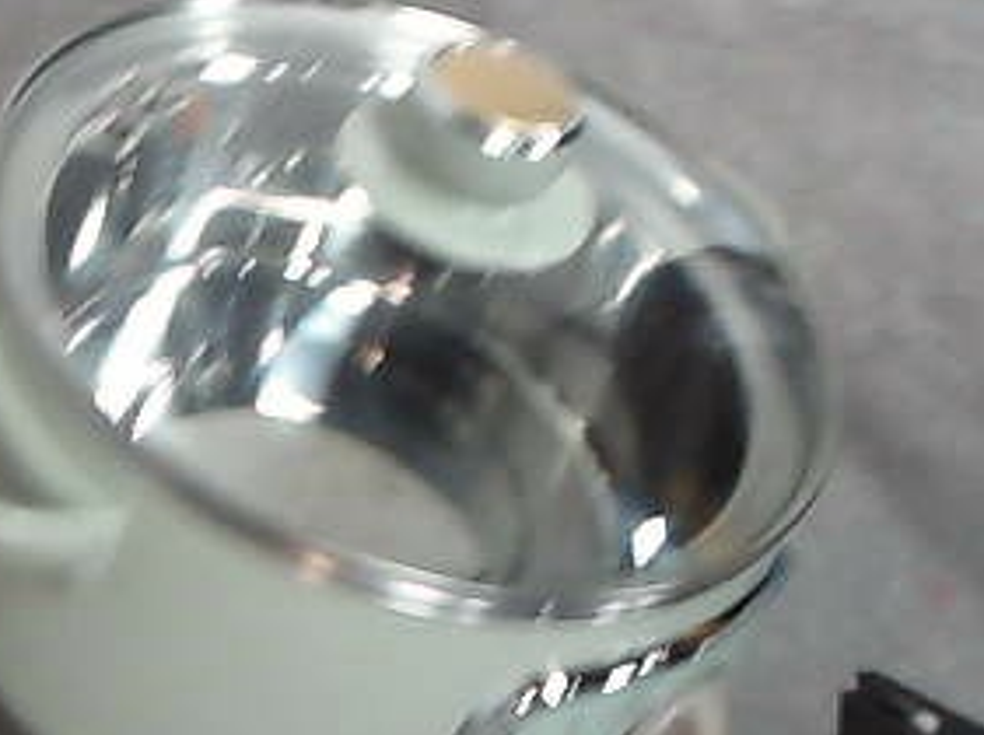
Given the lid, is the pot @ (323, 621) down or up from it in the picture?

Down

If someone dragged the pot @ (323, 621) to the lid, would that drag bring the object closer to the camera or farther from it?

Farther

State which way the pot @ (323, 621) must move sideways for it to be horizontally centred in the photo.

Right

